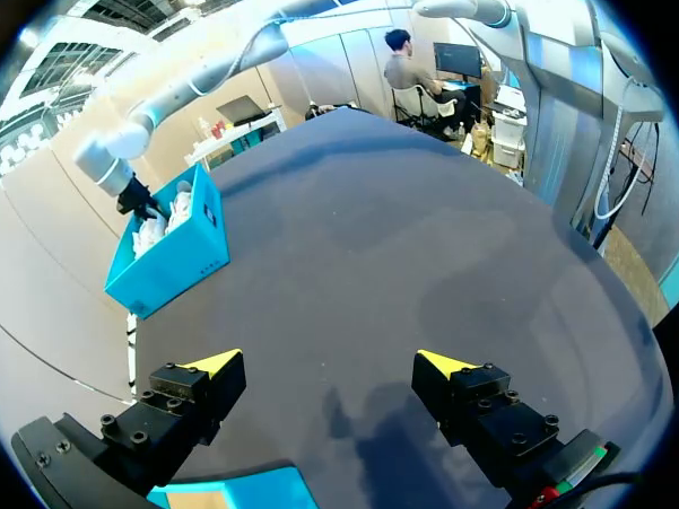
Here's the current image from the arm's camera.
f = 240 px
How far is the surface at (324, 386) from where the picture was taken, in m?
0.278 m
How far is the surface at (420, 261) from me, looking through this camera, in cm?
36.6 cm
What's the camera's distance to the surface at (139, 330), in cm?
41.7 cm
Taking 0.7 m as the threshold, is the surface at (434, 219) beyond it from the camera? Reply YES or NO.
NO
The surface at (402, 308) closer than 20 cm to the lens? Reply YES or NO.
NO
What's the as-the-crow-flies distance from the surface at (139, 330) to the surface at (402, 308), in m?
0.604 m
